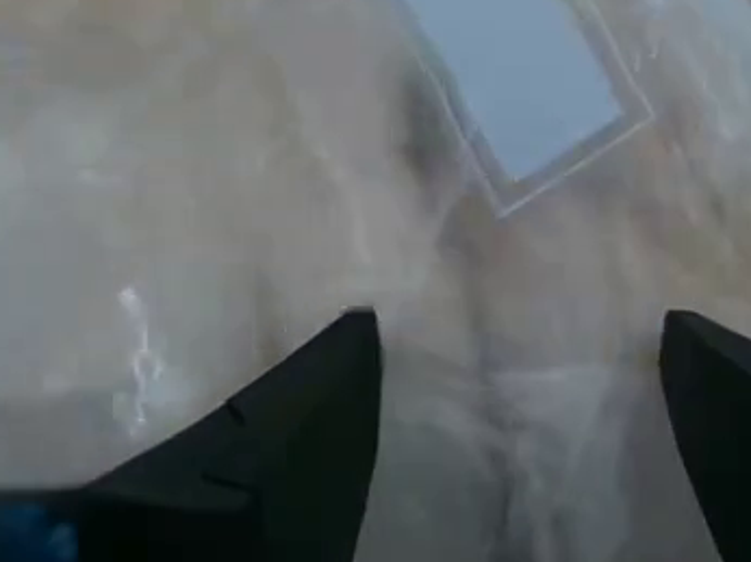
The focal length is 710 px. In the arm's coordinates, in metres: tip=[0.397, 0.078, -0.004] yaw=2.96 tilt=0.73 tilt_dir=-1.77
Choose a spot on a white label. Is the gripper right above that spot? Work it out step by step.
White label: pixel (493, 24)
Where the gripper would land: (526, 358)
Error right in the image ~ -0.004 m
Error up in the image ~ 0.062 m
Image right, in the arm's axes = (cos(yaw), sin(yaw)) = (cos(2.96), sin(2.96)) = (-0.984, 0.181)
Image up, in the arm's axes = (-sin(yaw), cos(yaw)) = (-0.181, -0.984)
Move = error right * image right + error up * image up = -0.004 * (-0.984, 0.181) + 0.062 * (-0.181, -0.984) = (-0.007, -0.062) m
Target = tip + move = (0.397, 0.078) + (-0.007, -0.062) = (0.390, 0.016) m
Distance to move = sqrt((-0.007)**2 + (-0.062)**2) = 0.062 m
Lined up (within 0.02 m)? 0.062 >= 0.02, so no
